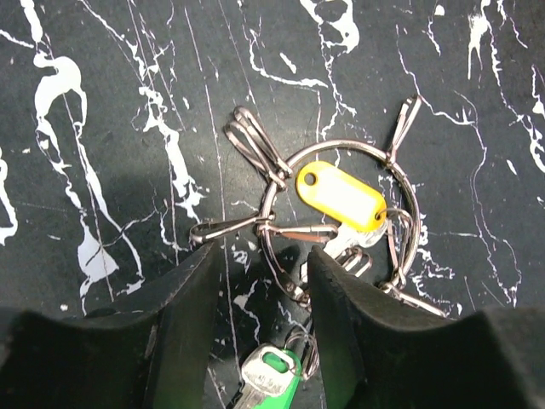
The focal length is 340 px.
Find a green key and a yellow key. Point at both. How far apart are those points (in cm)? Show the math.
Green key: pixel (278, 365), depth: about 15.6 cm
Yellow key: pixel (328, 189), depth: about 15.9 cm
Gap in the image plane: about 8.6 cm
Depth gap = 15.9 - 15.6 = 0.3 cm
Straight-line distance = sqrt(gap in the image plane^2 + depth gap^2) = sqrt(8.6^2 + 0.3^2) = 8.6 cm
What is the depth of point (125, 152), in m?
0.142
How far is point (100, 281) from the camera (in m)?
0.141
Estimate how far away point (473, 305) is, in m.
0.184
